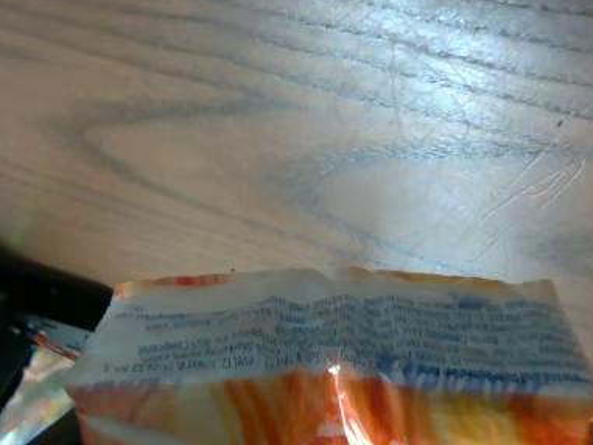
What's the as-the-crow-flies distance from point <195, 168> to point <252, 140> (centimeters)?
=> 3.6
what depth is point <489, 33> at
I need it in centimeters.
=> 11.7
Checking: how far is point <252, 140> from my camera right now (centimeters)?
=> 17.8
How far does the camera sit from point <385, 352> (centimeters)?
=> 6.8
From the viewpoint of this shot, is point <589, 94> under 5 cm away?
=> Nope
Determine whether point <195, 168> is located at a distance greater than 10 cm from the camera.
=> Yep
